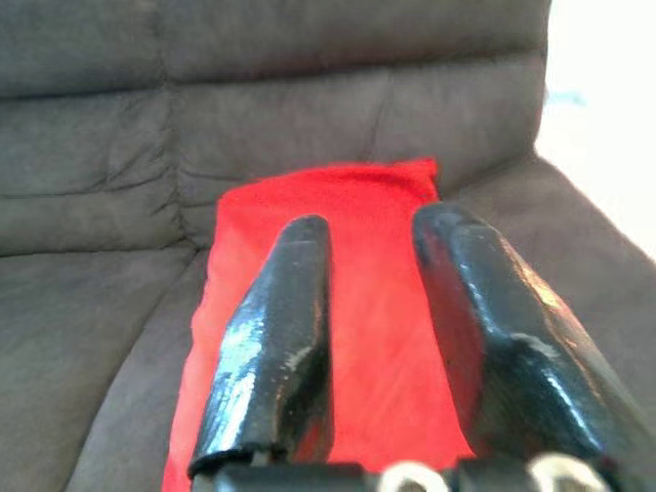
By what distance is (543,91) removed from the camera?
0.744 meters

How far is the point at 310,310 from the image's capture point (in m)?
0.063

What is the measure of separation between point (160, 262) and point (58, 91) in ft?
1.286

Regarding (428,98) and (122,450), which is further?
(428,98)

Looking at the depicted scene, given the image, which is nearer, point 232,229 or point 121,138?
point 232,229

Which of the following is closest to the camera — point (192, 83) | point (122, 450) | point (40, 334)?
point (122, 450)

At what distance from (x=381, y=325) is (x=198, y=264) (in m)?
0.474

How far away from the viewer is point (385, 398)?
1.295 feet

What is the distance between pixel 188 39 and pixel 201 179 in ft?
0.824

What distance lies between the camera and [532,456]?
0.067 m

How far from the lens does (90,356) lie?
601 mm

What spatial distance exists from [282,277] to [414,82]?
727 millimetres

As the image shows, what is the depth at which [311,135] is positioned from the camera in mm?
753

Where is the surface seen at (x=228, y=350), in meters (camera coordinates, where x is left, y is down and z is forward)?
(0.015, 0.017, 0.063)

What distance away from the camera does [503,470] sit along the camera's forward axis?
2.14 inches

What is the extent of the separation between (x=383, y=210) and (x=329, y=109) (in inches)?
8.70

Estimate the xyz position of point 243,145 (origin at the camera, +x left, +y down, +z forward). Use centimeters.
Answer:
(15.9, -17.7, 77.9)

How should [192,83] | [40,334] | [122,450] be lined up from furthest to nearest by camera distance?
[192,83]
[40,334]
[122,450]

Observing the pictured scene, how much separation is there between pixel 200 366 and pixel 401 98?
54.1cm

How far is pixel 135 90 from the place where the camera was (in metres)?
0.812

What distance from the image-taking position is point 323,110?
2.440 feet

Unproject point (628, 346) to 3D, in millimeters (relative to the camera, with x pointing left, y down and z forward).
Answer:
(-293, 105, 406)
